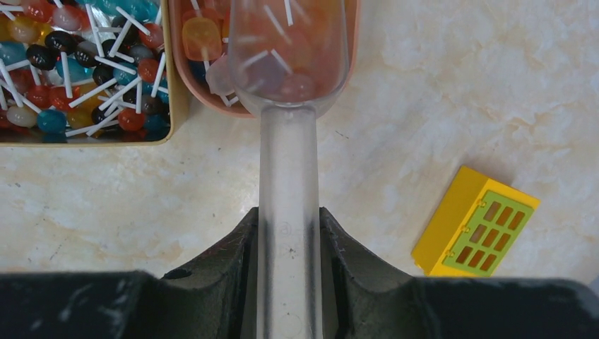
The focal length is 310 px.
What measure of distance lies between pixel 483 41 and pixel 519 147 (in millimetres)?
105

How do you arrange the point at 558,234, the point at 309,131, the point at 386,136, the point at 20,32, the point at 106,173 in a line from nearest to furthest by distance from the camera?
the point at 309,131 → the point at 20,32 → the point at 106,173 → the point at 386,136 → the point at 558,234

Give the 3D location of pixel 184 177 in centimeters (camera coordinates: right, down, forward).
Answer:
(-8.5, 0.5, 22.7)

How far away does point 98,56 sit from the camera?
17.8cm

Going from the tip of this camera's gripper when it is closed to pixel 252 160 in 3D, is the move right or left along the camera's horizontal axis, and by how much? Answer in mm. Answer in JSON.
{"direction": "left", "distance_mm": 32}

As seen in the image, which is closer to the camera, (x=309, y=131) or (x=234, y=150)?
(x=309, y=131)

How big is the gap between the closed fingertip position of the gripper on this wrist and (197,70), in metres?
0.100

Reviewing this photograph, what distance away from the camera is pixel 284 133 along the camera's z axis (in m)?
0.137

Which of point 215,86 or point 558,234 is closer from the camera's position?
point 215,86

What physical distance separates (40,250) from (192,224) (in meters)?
0.111

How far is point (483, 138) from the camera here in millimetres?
263

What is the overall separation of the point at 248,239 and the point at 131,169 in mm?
157

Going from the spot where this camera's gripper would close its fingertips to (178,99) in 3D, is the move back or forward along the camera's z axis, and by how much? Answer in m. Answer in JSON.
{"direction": "forward", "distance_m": 0.025}

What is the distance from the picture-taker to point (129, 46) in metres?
0.181

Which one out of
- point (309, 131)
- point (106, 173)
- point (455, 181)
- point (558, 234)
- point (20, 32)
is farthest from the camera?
point (558, 234)

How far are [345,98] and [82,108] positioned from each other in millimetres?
174

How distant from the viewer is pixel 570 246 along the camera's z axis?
32.8 centimetres

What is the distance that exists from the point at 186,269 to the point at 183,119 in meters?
0.140

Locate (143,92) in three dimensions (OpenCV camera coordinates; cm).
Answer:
(-9.5, -4.8, 18.4)

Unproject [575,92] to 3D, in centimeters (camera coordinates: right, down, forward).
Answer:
(24.2, -6.9, 26.5)

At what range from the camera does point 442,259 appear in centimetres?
25.8

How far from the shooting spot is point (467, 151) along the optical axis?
0.867 feet

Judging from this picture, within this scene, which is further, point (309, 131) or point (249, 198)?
point (249, 198)

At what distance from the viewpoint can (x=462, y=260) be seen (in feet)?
0.856

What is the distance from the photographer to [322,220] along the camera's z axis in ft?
0.402

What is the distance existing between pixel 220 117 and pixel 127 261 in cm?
13.8

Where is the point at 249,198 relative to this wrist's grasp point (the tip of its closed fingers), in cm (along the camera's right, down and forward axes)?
(-3.6, 0.0, 9.3)
